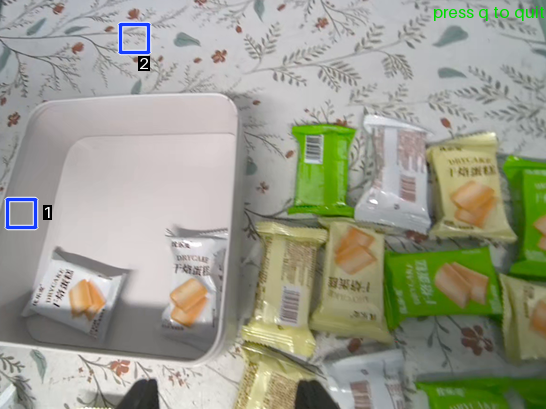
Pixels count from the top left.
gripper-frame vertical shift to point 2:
3.8 inches up.
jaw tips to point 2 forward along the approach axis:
13.8 inches.
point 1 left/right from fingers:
7.0 inches left.
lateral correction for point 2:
Left.
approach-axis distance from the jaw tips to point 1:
7.0 inches.
